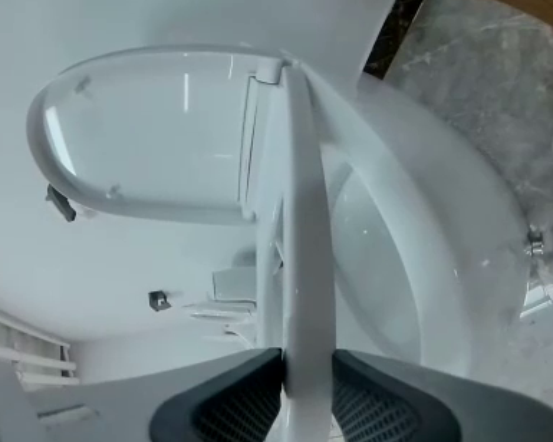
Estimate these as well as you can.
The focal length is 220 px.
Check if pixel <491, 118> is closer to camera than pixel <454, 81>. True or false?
true
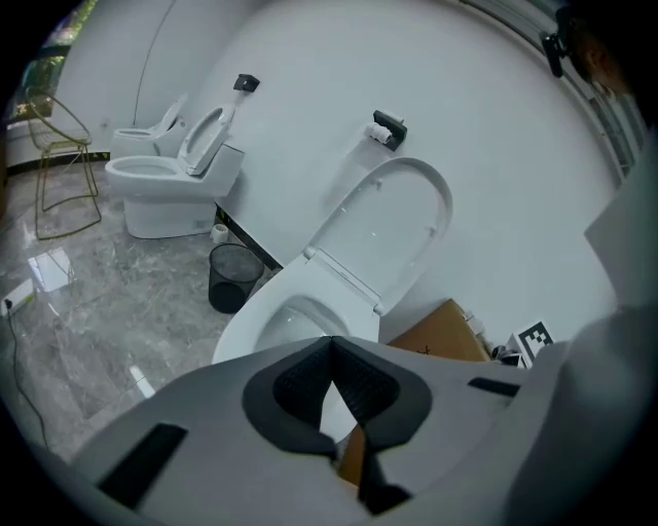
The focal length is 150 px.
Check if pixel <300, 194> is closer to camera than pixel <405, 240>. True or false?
false
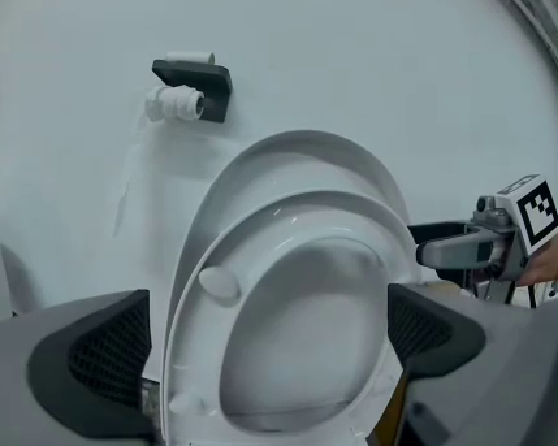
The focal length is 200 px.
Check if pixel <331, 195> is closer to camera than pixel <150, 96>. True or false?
true
